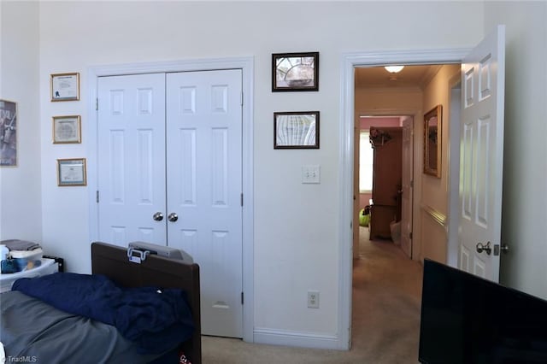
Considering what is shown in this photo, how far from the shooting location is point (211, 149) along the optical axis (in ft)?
8.30

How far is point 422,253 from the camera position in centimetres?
461

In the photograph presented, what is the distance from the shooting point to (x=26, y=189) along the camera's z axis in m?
2.73

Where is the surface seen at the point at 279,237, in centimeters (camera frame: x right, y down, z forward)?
(4, 41, 247)

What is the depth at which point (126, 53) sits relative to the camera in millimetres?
2637

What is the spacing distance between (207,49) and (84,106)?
1.14m

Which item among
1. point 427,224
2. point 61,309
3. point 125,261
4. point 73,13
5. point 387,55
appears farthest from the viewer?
point 427,224

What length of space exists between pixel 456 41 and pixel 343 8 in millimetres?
793

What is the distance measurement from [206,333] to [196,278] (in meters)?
1.29

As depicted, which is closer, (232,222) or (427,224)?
(232,222)

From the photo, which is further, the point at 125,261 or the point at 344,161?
the point at 344,161

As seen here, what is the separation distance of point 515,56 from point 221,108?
184cm

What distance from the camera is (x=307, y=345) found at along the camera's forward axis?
244 cm

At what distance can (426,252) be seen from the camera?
175 inches

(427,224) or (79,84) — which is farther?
(427,224)

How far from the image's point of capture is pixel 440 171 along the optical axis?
12.0ft

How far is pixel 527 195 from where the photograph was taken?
1671mm

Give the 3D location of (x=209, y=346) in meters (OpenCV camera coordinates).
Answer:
(-0.46, 1.20, 2.44)

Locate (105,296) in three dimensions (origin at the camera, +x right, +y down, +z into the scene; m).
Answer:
(-0.75, 0.51, 1.50)

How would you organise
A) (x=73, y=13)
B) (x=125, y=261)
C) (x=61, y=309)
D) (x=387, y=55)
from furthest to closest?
(x=73, y=13), (x=387, y=55), (x=125, y=261), (x=61, y=309)

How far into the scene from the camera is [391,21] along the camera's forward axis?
2.31 meters

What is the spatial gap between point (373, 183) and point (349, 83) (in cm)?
428

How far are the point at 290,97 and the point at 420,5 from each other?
1.06 meters
